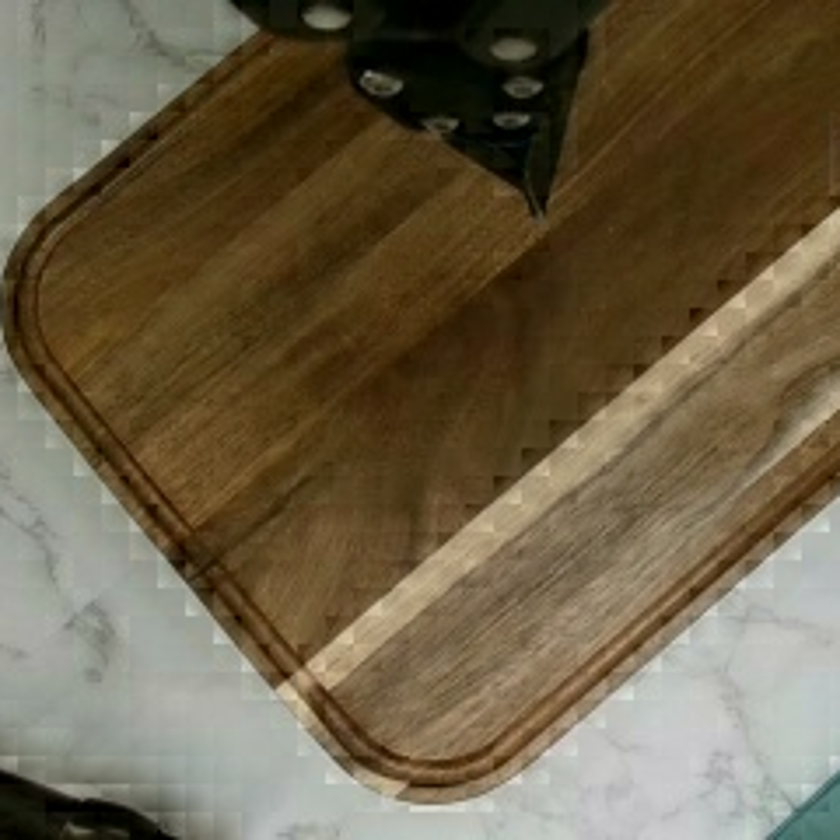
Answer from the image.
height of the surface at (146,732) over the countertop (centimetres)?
roughly 0.0cm
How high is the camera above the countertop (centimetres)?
roughly 45.6cm
